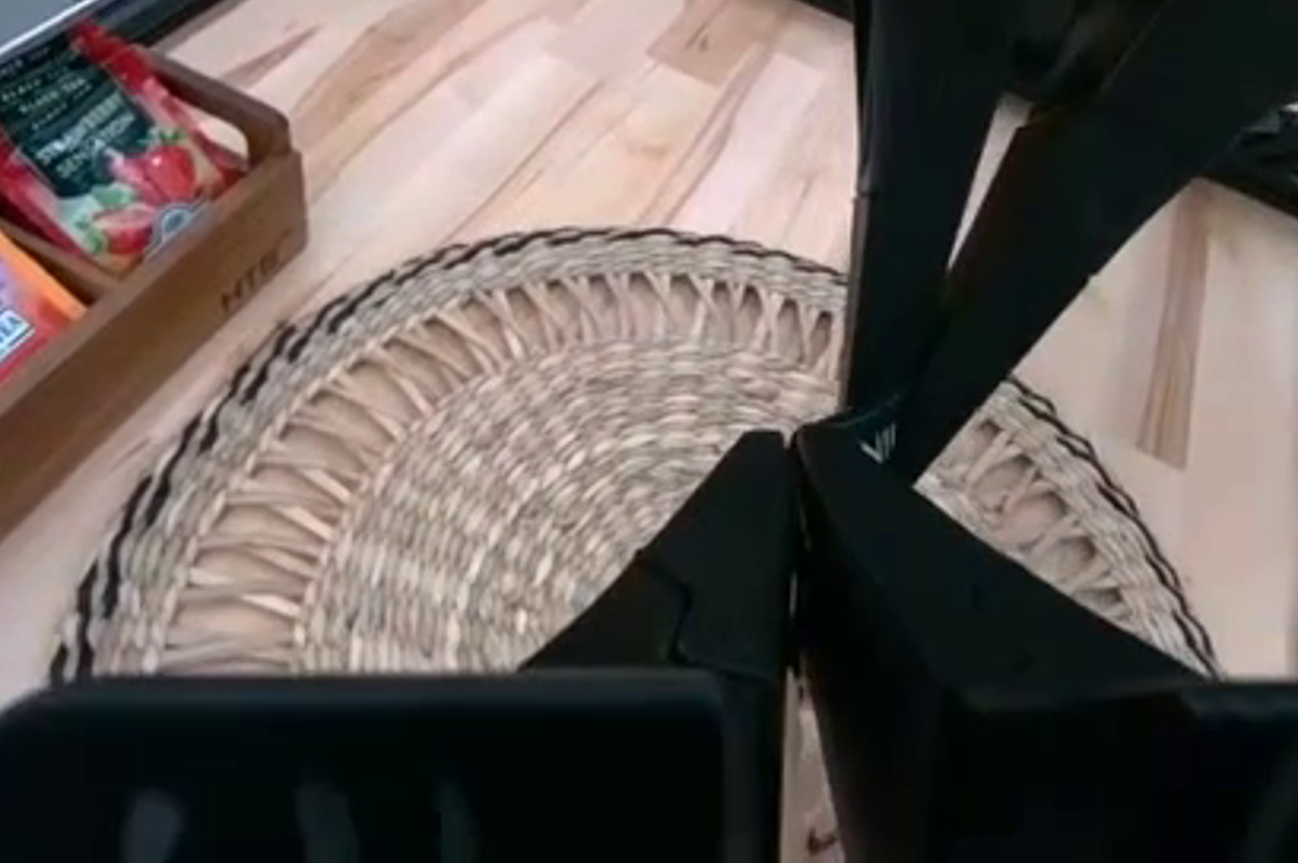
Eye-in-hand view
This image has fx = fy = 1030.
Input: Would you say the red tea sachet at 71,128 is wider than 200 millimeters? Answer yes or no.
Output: no
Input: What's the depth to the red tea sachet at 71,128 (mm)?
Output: 337 millimeters
